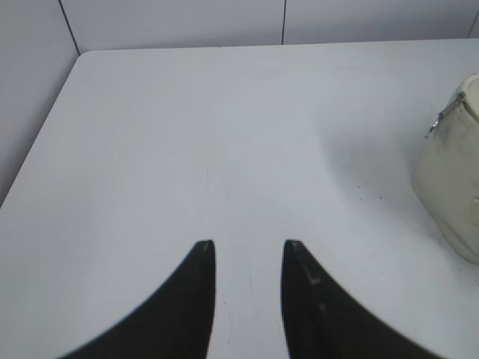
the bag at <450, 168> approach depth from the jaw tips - 9.9 inches.
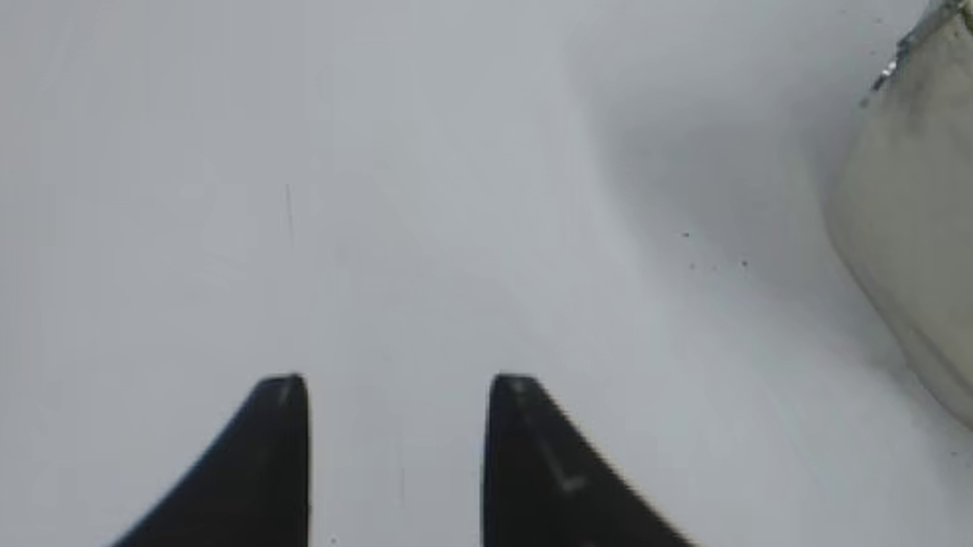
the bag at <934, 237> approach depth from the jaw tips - 9.8 inches.
